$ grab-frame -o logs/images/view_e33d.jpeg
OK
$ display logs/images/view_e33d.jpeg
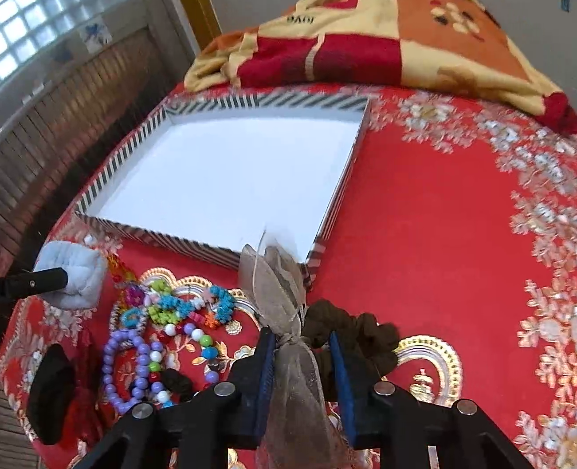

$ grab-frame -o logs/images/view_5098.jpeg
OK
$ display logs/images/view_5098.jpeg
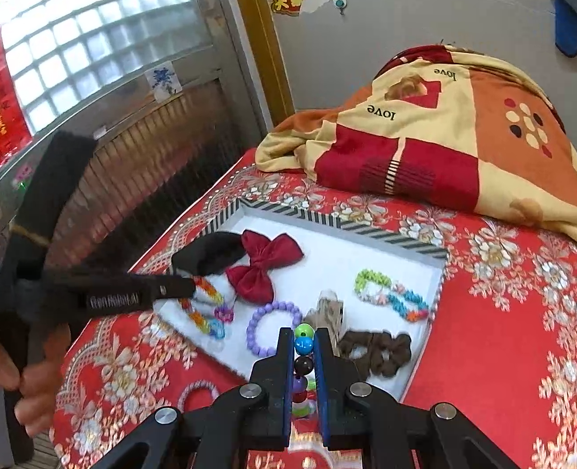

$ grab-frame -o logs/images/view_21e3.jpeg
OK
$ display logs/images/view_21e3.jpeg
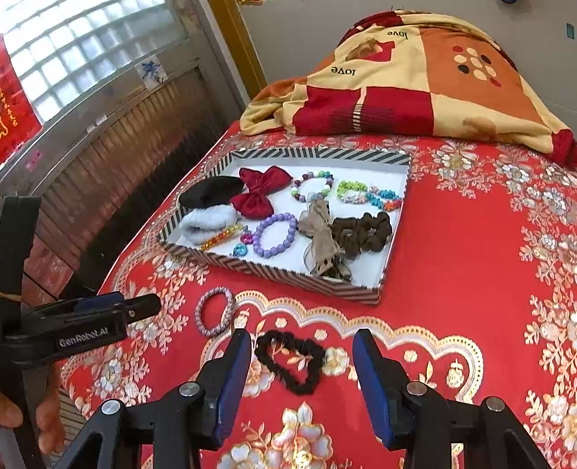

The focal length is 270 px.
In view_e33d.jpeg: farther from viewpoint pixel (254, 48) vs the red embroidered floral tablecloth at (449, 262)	pixel (254, 48)
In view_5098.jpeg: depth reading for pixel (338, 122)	48.6 cm
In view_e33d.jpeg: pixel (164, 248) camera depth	24.3 cm
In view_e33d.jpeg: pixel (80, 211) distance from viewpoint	29.2 cm
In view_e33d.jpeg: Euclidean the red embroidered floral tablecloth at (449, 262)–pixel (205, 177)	26.1 cm
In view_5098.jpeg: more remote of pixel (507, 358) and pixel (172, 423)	pixel (507, 358)
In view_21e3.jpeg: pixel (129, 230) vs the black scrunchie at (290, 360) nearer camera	the black scrunchie at (290, 360)
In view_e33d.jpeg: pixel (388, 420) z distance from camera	5.9 cm
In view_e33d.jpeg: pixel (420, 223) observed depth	20.8 cm
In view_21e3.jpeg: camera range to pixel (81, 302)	19.5 cm
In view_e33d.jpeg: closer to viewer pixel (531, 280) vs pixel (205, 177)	pixel (531, 280)
